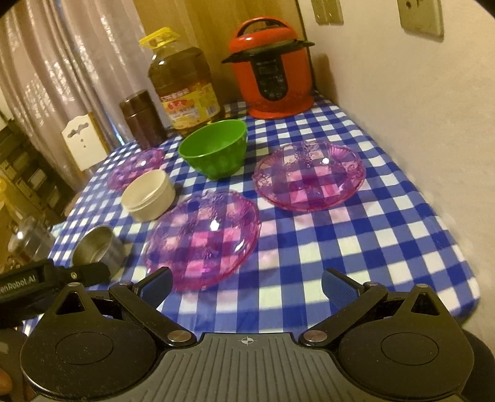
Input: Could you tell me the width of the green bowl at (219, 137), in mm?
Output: Something like 121 millimetres.
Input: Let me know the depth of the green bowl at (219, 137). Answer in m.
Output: 0.505 metres or so.
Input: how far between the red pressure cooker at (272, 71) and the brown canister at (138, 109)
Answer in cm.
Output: Close to 42.7 centimetres.
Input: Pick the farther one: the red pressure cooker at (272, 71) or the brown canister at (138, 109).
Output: It would be the brown canister.
